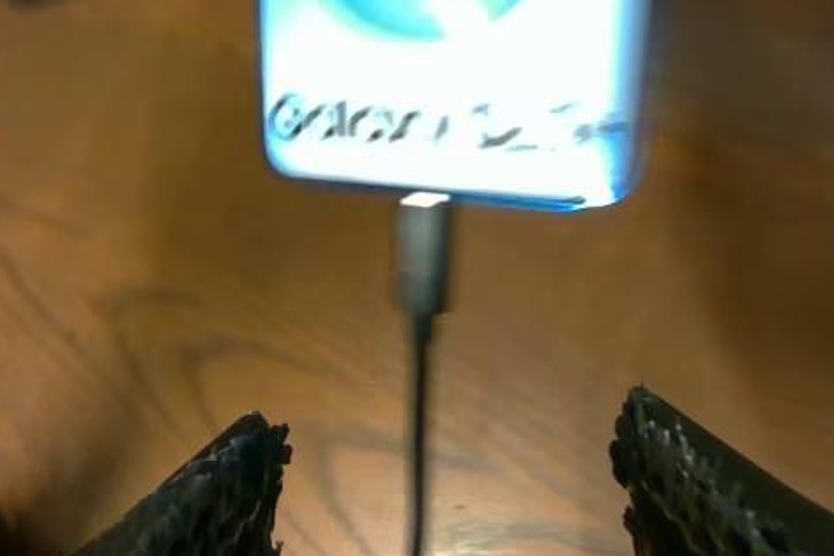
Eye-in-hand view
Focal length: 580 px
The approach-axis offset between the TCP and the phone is 36 millimetres.
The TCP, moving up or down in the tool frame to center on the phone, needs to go 61 millimetres up.
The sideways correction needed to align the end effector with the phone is 5 millimetres right.
